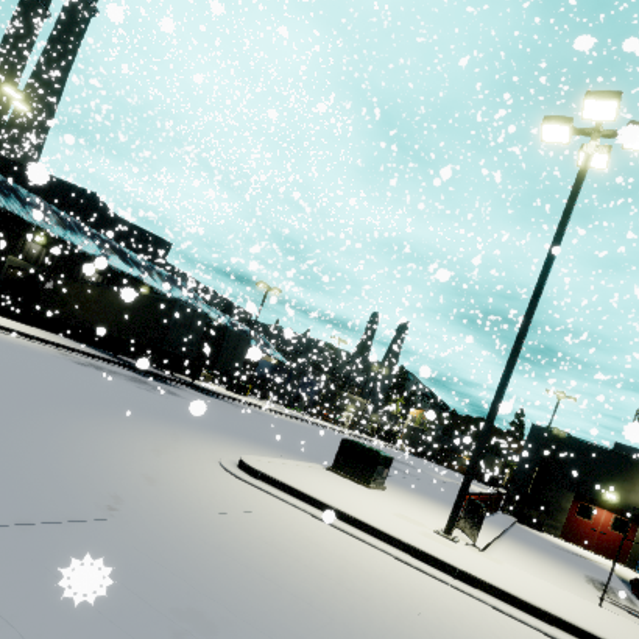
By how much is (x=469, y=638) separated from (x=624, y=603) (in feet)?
29.4

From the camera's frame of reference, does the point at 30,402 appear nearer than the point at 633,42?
No

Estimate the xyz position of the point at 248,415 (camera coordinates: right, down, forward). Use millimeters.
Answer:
(-4041, 5647, 27957)

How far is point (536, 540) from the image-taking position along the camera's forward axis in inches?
742

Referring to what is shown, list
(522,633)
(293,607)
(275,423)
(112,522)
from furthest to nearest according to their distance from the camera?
(275,423) > (522,633) > (112,522) > (293,607)

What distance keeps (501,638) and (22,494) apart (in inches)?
235

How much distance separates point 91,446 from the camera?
7983mm

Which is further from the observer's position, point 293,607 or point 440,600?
point 440,600

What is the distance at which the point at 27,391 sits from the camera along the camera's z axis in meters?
10.5

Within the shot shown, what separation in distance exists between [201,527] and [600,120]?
1176 cm

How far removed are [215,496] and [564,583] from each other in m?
9.08

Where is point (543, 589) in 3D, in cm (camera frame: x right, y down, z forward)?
(420, 511, 869)

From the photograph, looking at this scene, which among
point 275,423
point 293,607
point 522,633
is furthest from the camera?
point 275,423

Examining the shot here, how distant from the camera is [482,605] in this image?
7138 millimetres

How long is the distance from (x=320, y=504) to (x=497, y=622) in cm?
378

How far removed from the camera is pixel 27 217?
97.6 feet

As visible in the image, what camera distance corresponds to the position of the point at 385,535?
857 centimetres

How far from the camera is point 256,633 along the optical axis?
3.82m

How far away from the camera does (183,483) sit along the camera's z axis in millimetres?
7735

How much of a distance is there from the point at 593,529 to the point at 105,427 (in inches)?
927

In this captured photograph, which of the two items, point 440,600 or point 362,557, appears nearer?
point 440,600

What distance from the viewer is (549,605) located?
24.4 feet

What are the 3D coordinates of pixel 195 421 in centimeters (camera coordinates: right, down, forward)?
(-410, 348, 1621)
